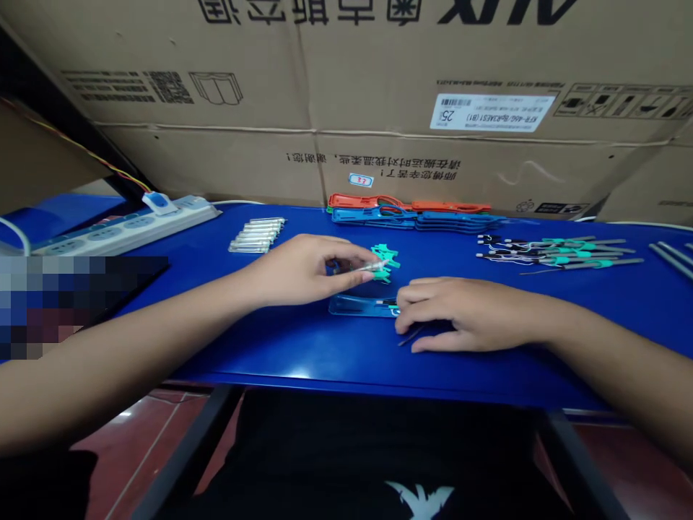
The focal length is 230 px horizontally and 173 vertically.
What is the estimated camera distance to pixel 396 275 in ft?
1.051

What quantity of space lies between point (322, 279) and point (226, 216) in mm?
389

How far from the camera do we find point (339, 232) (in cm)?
43.3

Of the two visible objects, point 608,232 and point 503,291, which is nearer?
point 503,291

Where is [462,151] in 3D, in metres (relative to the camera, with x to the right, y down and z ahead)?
(0.178, -0.221, 0.341)

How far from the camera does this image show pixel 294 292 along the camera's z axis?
0.198 metres

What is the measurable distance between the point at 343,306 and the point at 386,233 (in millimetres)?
204

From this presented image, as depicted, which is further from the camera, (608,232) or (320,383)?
(608,232)

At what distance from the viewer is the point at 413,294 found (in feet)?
0.736

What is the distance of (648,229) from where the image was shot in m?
0.399

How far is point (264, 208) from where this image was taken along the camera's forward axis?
20.21 inches

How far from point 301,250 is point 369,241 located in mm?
216

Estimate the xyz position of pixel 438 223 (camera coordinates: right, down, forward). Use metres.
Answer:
(0.163, -0.086, 0.396)

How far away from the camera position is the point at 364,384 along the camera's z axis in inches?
8.87

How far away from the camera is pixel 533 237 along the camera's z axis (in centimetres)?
37.3

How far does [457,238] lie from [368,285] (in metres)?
0.203

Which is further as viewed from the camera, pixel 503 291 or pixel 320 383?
pixel 320 383

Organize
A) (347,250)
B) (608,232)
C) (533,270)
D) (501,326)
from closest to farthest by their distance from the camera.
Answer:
(501,326), (347,250), (533,270), (608,232)

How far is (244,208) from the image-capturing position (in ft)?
1.660

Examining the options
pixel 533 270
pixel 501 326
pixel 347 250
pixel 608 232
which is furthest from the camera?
pixel 608 232

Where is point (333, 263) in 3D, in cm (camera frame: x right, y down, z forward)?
(-1.5, 0.6, 28.4)

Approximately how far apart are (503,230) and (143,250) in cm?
61.6

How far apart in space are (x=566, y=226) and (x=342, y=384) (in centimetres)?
52.9
